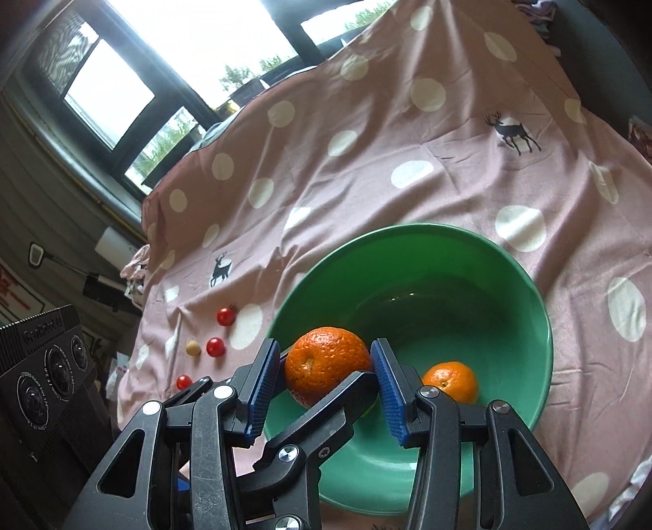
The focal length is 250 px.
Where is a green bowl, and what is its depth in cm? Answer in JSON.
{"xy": [438, 289], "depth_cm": 21.1}
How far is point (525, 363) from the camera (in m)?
0.117
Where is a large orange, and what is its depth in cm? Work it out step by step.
Position in the image: (324, 356)
Edges: (286, 383), (360, 338)
Size in the image = sqrt((360 - 286)**2 + (383 - 338)**2) = 87 px
Real size ~ 4.0 cm
Depth = focal length * real size / size in the image = 250 * 4.0 / 87 = 11.5 cm
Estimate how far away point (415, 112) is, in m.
0.360
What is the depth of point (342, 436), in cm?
7.8
